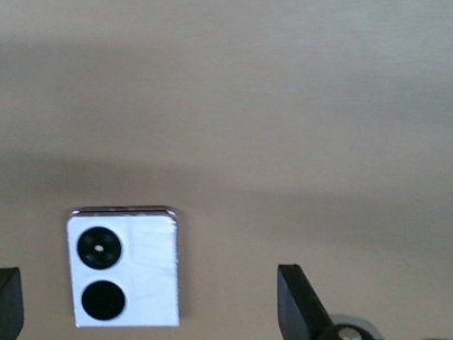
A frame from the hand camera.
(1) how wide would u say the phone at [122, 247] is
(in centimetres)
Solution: 7.3
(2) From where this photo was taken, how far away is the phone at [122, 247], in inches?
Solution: 11.5
